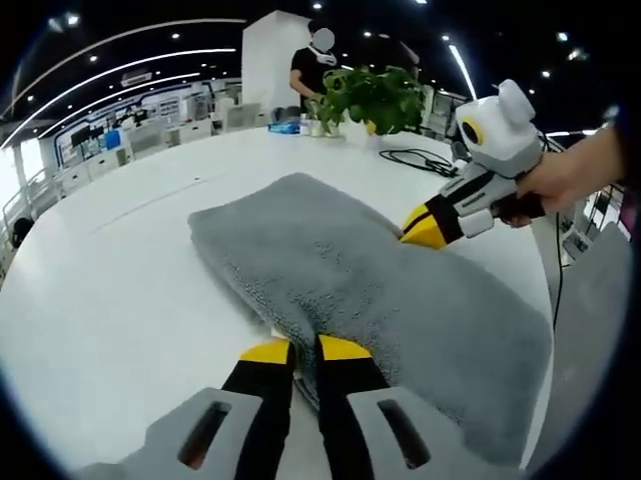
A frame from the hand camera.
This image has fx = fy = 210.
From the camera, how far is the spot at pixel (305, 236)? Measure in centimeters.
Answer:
Approximately 17.6 cm.
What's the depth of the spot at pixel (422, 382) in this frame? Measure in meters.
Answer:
I'd estimate 0.095 m.
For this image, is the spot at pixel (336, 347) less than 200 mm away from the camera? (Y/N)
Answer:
Y.
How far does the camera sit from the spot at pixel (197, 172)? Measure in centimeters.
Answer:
Roughly 38.7 cm from the viewpoint.
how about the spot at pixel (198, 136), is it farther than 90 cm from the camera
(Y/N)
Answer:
Y.
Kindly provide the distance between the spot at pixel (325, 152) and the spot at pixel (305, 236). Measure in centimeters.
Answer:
Around 41.9 cm, point to point.
